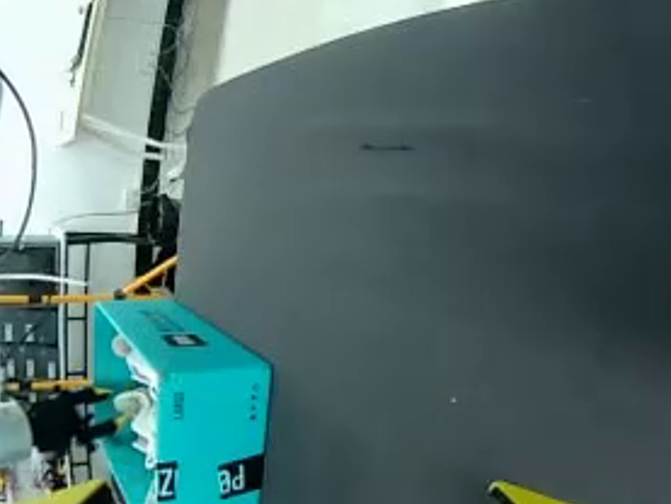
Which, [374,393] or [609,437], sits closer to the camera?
[609,437]

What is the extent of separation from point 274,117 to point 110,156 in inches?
113.46

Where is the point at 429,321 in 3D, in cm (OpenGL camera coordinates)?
(8.4, -6.0, -44.5)

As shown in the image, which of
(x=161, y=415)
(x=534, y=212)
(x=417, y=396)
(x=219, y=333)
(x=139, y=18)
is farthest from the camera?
(x=139, y=18)

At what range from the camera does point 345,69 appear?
1.826 feet

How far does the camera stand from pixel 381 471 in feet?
1.569

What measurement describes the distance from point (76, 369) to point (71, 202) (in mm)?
1108

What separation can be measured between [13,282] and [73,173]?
872 mm

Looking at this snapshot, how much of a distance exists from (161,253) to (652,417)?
3.083 metres

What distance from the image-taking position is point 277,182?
0.663m

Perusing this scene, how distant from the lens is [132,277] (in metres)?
3.301

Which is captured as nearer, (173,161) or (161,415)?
(161,415)

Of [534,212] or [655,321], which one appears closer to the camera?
[655,321]

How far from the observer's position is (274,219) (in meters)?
0.663

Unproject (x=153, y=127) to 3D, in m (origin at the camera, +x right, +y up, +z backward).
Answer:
(-1.248, 0.900, -3.352)

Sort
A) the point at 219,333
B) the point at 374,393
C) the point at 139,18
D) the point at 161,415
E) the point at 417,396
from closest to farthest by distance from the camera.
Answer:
the point at 417,396 → the point at 374,393 → the point at 161,415 → the point at 219,333 → the point at 139,18

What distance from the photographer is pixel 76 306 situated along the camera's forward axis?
2999mm

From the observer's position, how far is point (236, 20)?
102.17 inches

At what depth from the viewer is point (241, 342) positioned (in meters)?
0.722

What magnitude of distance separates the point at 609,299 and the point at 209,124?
72.0cm

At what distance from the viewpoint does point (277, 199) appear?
661 mm

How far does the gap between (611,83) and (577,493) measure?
0.293m

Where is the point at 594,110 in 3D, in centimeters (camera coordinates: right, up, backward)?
(18.7, 10.6, -32.5)
